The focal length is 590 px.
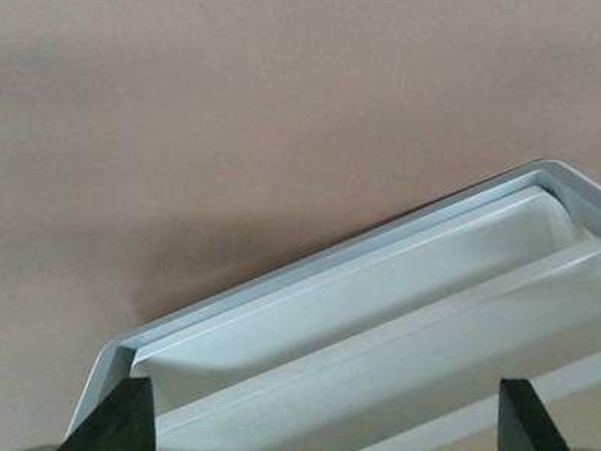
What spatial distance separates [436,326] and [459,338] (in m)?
0.014

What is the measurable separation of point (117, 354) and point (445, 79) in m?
0.236

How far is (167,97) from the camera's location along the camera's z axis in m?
0.308

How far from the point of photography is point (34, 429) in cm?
39.9

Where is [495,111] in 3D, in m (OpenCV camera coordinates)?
(0.108, -0.063, 0.313)

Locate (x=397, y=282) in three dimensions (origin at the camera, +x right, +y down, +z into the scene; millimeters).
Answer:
(55, 32, 329)

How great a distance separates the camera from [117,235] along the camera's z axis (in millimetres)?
342

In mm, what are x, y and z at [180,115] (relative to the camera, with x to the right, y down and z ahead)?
(-62, -58, 312)

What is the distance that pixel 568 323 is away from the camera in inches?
10.40

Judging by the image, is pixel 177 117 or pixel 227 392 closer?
pixel 227 392

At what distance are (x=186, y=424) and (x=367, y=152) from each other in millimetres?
164

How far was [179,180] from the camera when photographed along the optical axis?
0.328m

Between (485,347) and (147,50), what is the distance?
218 mm

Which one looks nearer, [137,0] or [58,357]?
[137,0]

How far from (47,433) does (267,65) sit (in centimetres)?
27.7

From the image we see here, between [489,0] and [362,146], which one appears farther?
[362,146]

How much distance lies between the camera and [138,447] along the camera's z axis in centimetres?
14.9

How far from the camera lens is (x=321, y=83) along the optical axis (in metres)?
0.306

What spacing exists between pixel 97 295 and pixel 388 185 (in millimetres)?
181

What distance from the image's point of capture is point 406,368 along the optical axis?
27.2 cm

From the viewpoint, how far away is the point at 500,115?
31.4 cm

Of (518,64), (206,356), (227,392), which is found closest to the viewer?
(227,392)

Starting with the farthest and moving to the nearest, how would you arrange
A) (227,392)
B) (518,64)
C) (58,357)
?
(58,357) > (518,64) > (227,392)
